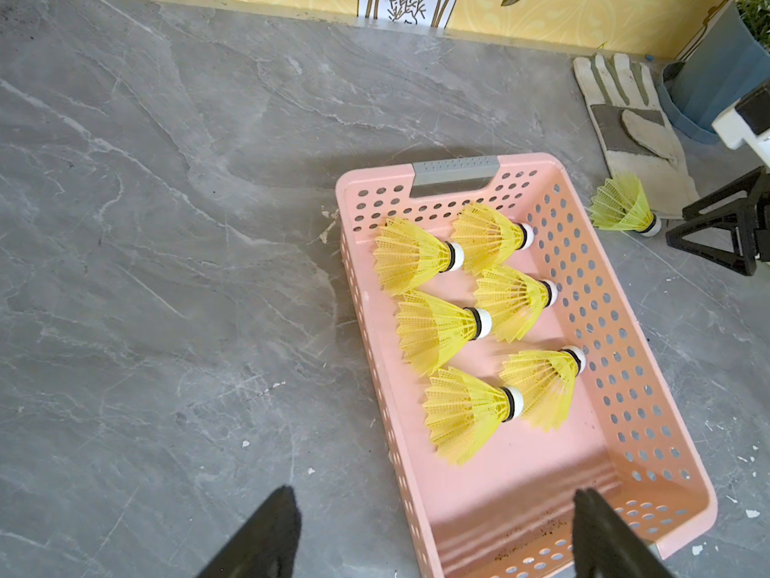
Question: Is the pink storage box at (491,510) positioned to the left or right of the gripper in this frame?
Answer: right

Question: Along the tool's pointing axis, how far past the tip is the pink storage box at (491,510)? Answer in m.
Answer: roughly 0.147 m

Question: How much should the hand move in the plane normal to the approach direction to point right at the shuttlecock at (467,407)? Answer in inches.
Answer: right 1.2 in, down 5.0 in

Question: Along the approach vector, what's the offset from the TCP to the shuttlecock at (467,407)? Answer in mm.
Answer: roughly 168 mm

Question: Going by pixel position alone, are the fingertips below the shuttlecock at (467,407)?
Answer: yes

